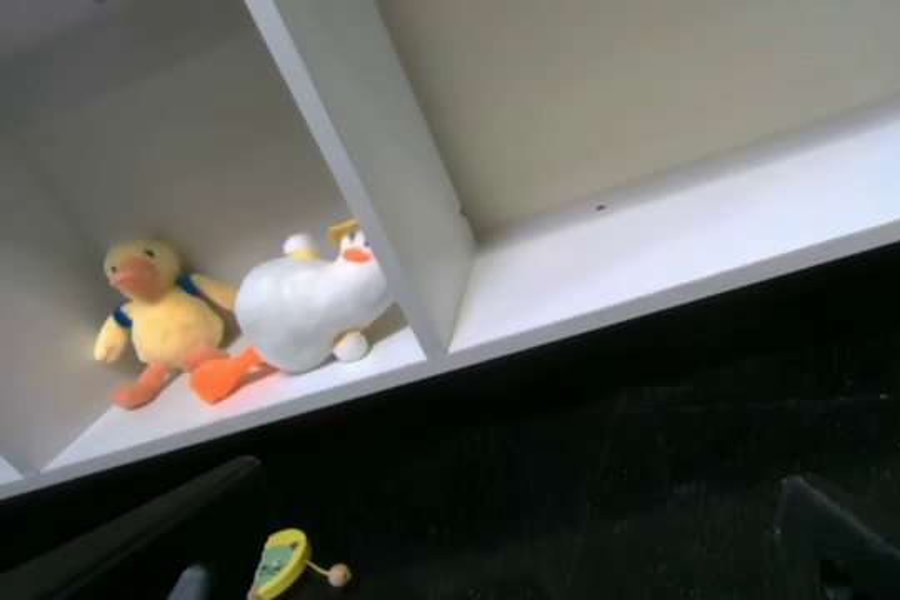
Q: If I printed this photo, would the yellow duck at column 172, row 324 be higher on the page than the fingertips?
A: yes
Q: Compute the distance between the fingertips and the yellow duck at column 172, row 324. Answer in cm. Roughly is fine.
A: 43 cm
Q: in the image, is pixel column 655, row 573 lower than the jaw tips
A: yes
